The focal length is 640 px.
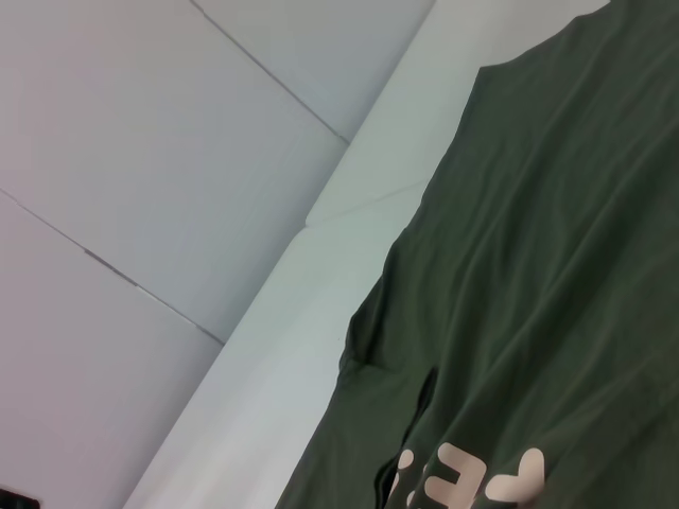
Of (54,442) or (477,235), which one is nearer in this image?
(477,235)

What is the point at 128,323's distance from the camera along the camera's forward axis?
3.087ft

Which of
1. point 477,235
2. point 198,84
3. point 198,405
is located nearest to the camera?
point 477,235

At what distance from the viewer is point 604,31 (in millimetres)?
595

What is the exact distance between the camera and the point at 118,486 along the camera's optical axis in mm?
919

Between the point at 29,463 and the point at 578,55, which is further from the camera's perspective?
the point at 29,463

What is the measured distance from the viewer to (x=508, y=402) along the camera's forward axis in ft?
1.24

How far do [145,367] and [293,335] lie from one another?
1.041 ft

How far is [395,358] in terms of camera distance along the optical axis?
520 millimetres

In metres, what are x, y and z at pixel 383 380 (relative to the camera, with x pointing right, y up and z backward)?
(0.029, -0.097, -0.503)

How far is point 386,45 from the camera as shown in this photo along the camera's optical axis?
1.18 metres

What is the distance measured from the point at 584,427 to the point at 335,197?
0.69m

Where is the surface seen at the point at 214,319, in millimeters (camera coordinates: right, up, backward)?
(-204, -98, -1001)

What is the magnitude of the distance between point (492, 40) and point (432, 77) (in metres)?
0.13

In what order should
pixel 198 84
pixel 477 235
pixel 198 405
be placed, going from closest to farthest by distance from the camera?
pixel 477 235
pixel 198 405
pixel 198 84

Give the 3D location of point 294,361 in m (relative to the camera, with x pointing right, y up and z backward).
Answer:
(-0.056, -0.113, -0.694)

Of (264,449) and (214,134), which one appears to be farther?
(214,134)

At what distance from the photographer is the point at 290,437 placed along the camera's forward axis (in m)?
0.59

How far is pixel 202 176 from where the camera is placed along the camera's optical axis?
1.00 m

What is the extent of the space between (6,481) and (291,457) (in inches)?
19.99

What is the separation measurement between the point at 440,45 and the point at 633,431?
841 millimetres

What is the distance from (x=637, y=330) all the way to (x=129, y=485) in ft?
2.62

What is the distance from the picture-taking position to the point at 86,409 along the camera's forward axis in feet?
2.98
